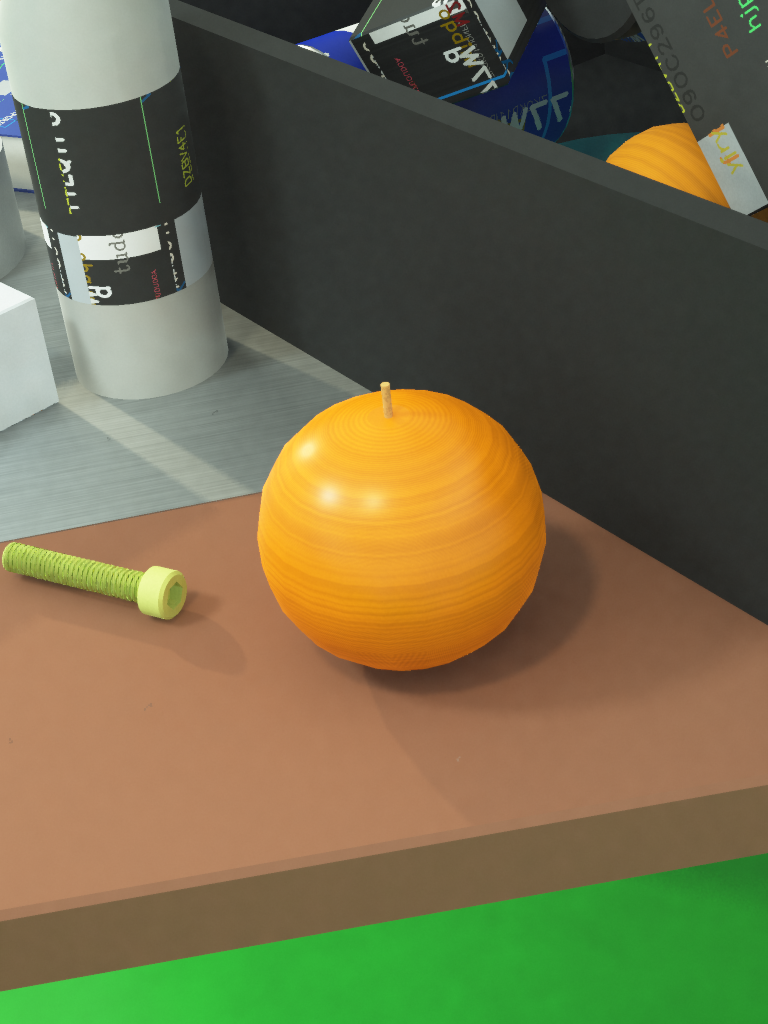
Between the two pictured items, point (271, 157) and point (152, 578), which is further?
point (271, 157)

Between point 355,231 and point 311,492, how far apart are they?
16.3cm

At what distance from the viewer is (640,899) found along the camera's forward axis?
140.0cm

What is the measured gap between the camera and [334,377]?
25.85 inches

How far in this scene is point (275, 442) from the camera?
622 mm

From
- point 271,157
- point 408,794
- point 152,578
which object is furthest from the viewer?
point 271,157

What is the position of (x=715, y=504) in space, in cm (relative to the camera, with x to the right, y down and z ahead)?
(9.6, -0.2, 50.7)

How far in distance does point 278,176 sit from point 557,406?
154 millimetres

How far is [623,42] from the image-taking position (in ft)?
2.904

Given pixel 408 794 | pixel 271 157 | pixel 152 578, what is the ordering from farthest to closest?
pixel 271 157 → pixel 152 578 → pixel 408 794

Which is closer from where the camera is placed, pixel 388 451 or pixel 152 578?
pixel 388 451

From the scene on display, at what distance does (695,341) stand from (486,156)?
92 mm

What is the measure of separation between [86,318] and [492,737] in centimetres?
25.2

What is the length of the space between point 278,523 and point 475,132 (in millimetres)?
140

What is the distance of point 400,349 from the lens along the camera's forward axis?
0.615 metres

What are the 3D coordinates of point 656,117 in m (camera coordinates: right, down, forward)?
(0.129, -0.187, 0.824)

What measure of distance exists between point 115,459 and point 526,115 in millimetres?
225

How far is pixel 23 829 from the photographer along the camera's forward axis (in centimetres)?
47.1

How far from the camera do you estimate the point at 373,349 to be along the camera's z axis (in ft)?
2.070

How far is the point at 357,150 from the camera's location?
0.584 m

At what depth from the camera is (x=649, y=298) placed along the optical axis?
492mm

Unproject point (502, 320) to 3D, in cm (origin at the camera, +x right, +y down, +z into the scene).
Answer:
(3.8, -6.1, 55.6)

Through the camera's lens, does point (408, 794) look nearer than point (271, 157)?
Yes
